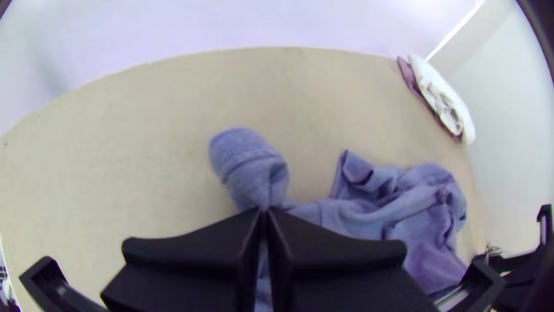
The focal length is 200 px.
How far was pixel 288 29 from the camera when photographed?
355 mm

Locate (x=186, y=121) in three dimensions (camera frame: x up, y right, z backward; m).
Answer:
(0.044, -0.086, -0.210)

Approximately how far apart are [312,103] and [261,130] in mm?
92

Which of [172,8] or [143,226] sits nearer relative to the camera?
[143,226]

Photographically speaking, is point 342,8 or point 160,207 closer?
point 160,207

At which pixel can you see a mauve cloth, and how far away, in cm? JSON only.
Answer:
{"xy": [408, 74], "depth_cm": 38.8}

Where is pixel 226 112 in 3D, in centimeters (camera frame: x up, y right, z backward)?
(5.6, -4.3, -22.7)

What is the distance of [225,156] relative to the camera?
0.119 metres

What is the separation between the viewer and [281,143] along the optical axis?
9.02 inches

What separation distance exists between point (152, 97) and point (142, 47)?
0.151 metres

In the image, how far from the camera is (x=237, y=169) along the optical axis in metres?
0.114

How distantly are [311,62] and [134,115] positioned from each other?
28.1 cm

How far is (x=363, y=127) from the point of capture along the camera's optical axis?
0.906 feet

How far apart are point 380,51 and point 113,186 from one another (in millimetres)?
758

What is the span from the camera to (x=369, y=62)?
0.368 metres

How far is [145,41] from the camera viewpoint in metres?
0.254

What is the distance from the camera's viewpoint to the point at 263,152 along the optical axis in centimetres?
12.1
